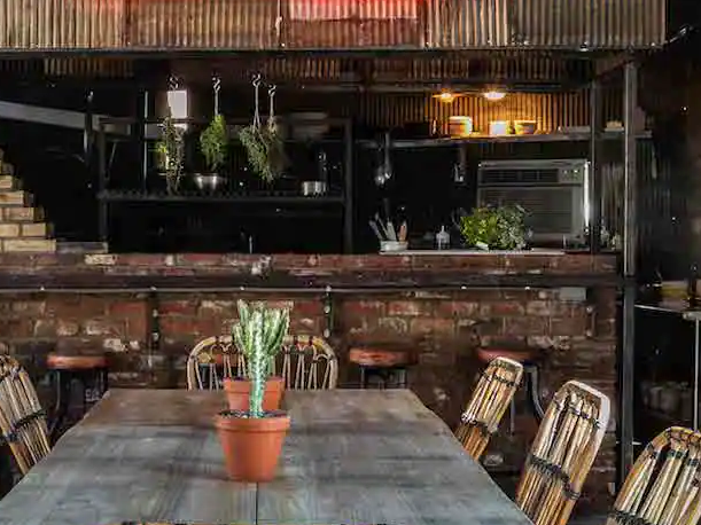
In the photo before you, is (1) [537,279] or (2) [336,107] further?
(2) [336,107]

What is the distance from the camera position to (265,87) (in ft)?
32.3

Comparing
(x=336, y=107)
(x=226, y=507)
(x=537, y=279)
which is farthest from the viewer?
(x=336, y=107)

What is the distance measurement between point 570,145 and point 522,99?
53 centimetres

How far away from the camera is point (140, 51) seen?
6.60 metres

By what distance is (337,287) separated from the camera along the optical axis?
6966mm

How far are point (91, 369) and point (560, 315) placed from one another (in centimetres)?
252

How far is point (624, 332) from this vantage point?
6996 mm

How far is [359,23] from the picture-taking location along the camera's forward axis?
6712 millimetres

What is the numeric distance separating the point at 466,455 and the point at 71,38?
3737mm

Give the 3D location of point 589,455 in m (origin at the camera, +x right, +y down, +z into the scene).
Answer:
(0.60, 0.49, 3.42)

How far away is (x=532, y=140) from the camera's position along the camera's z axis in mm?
10709

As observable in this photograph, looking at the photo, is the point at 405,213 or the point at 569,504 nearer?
the point at 569,504

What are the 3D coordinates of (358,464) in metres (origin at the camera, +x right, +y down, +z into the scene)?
(0.02, 0.54, 3.56)

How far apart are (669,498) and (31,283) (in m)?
4.61

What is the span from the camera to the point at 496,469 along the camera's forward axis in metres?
7.21

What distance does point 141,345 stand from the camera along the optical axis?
716 cm

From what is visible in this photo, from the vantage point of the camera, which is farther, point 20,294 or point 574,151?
point 574,151

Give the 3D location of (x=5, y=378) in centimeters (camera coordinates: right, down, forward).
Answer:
(-110, 37, 419)

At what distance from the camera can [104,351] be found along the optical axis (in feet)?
23.5

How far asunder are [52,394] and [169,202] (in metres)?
3.24

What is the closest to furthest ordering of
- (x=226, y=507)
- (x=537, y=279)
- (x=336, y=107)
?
(x=226, y=507) < (x=537, y=279) < (x=336, y=107)

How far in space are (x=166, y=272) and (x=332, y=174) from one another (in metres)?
3.68
